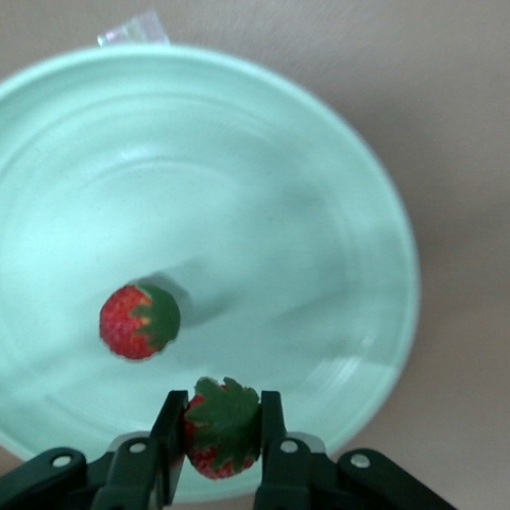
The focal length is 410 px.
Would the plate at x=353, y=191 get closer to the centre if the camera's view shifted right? Yes
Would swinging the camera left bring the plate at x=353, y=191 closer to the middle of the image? No
